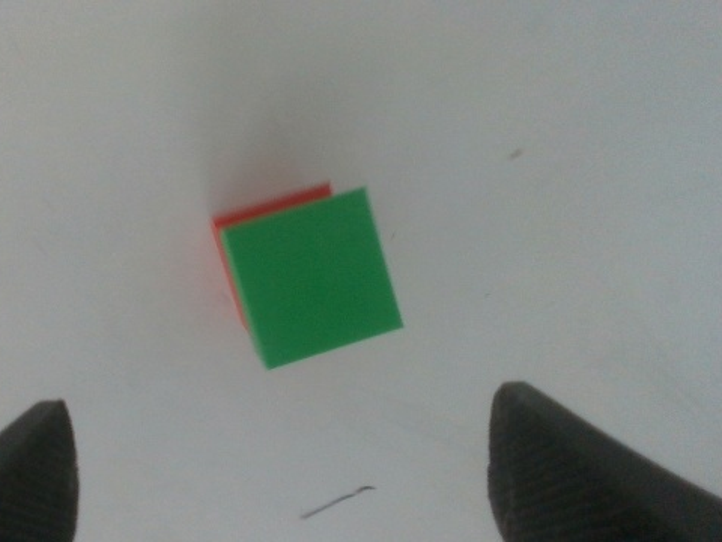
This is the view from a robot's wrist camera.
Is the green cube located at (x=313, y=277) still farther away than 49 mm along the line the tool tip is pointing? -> Yes
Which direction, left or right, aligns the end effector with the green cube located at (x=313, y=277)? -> Right, as far as I can tell.
